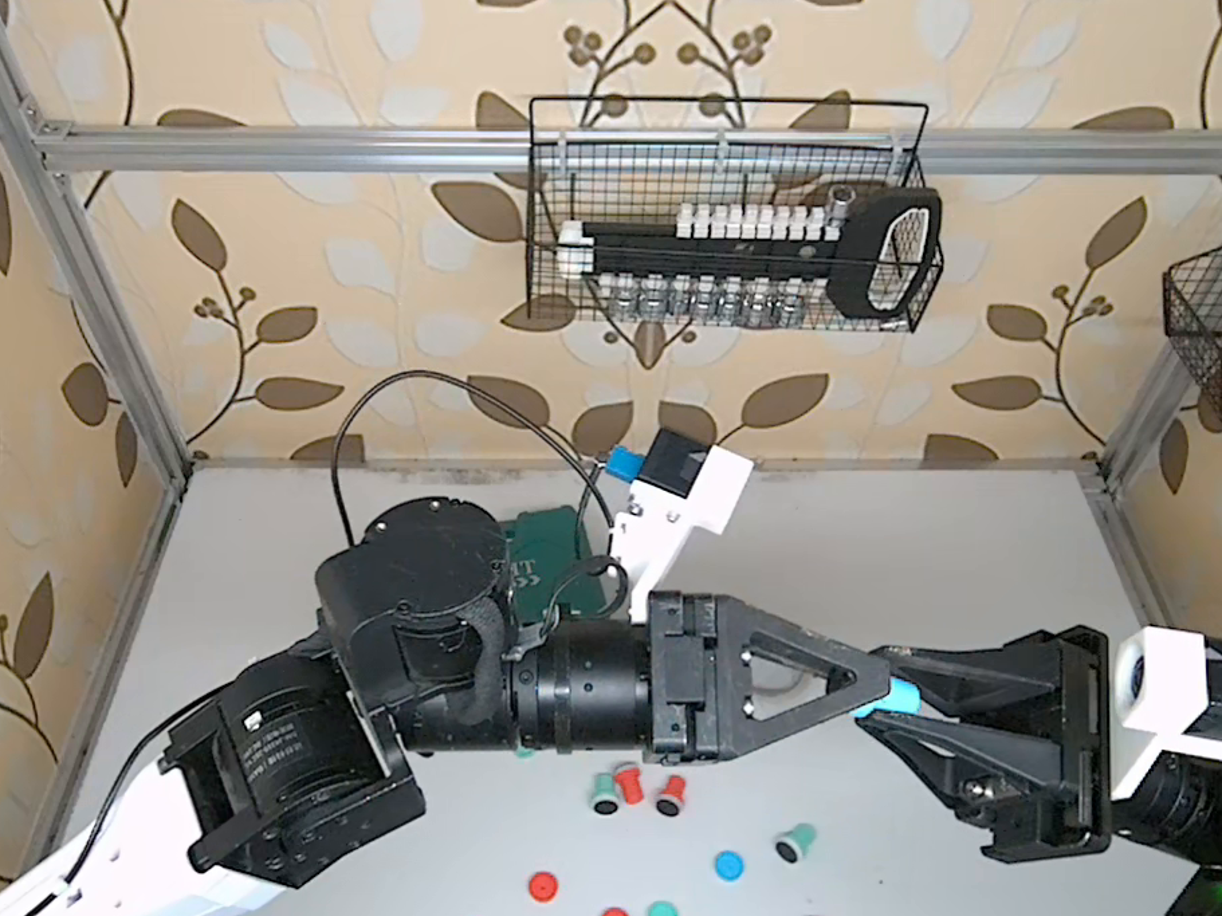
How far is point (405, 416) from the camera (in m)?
1.207
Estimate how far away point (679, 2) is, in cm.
84.9
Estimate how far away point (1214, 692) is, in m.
0.354
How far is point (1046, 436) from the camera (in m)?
1.227
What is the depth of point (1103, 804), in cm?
41.7
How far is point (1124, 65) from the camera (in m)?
0.888
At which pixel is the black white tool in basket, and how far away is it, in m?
(877, 255), 0.853 m
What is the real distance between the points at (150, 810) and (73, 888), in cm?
3.9
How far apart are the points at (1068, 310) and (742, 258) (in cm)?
45.8
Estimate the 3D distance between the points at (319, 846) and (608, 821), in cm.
57.9
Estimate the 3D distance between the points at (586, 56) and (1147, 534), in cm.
87.0
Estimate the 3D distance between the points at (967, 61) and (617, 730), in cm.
77.3
